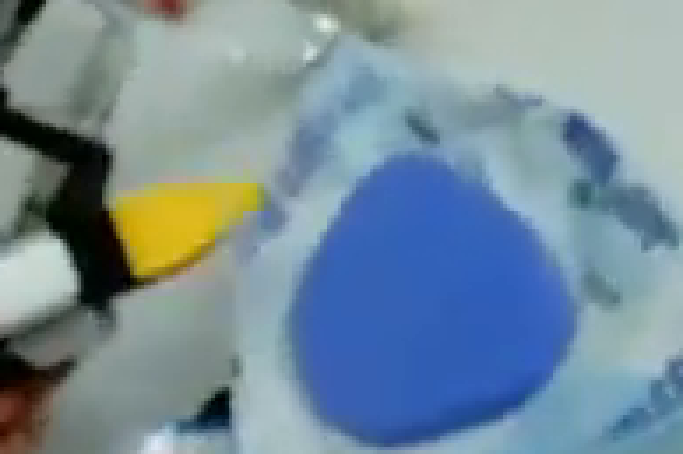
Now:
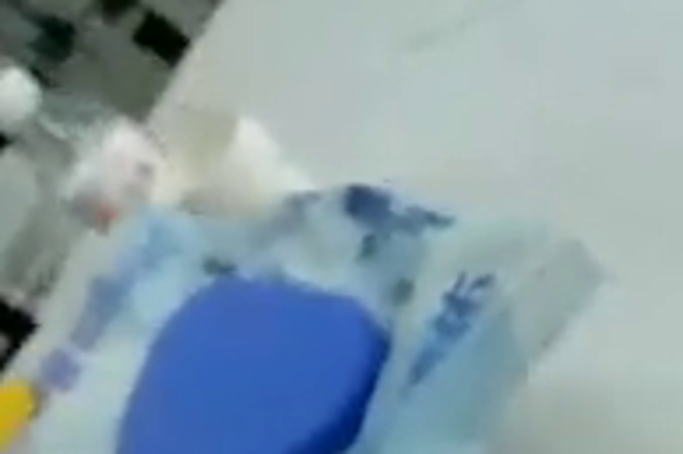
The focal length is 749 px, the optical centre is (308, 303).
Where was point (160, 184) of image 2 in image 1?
out of view
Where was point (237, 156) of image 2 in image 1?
out of view
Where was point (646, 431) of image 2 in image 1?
out of view
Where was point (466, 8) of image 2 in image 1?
out of view
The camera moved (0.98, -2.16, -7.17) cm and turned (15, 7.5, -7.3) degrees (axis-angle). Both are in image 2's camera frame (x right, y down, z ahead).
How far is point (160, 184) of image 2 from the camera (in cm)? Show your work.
Same point in image 1: out of view, so can't triangulate
Depth by eye ≈ 38.2 cm
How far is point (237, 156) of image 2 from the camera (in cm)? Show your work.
Same point in image 1: out of view, so can't triangulate
Depth by eye ≈ 33.4 cm
